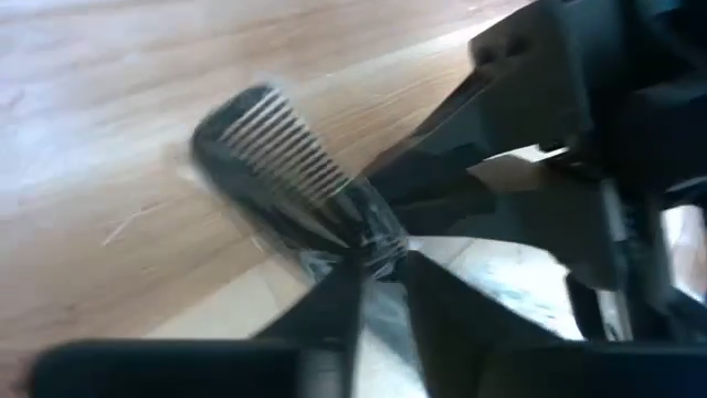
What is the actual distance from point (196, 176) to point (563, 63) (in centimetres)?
10.2

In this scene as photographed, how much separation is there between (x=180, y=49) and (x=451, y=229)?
102 mm

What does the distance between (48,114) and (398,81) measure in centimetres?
11.8

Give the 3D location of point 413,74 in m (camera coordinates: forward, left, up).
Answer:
(0.159, -0.026, 0.057)

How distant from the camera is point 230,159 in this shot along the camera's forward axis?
10.3 cm

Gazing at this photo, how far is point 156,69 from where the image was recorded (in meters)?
0.097

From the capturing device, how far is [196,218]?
0.097m

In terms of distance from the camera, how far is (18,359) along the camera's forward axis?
0.252 feet

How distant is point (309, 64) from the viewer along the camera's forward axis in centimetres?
12.6

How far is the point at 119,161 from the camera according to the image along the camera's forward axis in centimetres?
9.0

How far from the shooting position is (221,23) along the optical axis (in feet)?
0.355

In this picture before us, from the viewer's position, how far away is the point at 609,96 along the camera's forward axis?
0.093 metres

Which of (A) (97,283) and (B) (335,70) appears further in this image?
(B) (335,70)

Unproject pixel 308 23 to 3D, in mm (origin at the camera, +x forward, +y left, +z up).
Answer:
(127, 17, 64)

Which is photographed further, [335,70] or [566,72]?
[335,70]

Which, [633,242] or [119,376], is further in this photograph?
[633,242]

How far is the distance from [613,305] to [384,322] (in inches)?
2.99
